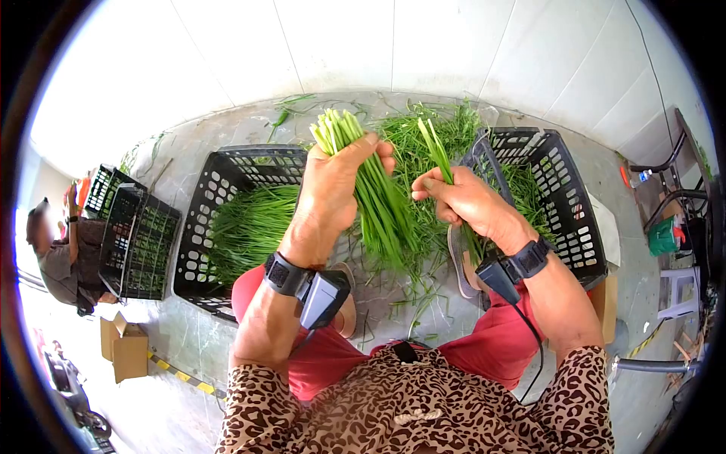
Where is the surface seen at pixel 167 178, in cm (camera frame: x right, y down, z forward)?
(-102.0, -27.9, 80.2)

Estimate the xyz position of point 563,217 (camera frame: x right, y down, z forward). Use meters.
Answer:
(0.624, -0.052, 0.562)

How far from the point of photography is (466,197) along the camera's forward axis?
9.58 inches

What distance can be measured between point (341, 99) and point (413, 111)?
0.307 m

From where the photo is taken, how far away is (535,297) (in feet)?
0.751

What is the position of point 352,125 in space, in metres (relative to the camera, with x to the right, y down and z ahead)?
(-0.020, -0.113, 0.224)

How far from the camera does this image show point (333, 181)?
0.203 metres

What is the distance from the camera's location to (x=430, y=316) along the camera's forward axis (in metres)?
0.659

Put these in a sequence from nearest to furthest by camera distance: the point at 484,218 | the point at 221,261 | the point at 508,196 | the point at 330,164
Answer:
the point at 330,164
the point at 484,218
the point at 508,196
the point at 221,261

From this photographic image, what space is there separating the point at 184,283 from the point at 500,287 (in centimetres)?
74.1

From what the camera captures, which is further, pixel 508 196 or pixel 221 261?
pixel 221 261

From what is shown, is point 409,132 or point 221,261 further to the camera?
point 409,132

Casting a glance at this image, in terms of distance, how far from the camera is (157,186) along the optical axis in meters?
0.791

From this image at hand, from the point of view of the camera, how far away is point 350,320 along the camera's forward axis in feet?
1.895

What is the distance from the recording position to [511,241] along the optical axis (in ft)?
0.767

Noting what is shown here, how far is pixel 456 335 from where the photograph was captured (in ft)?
2.076

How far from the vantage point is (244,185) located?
2.339 ft

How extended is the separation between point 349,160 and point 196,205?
565mm

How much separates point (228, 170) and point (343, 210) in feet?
2.066

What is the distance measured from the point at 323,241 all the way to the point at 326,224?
19 millimetres

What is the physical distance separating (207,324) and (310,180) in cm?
81.3

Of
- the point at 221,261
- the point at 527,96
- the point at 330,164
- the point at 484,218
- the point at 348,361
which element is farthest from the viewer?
the point at 527,96

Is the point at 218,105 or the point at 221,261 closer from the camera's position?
the point at 221,261
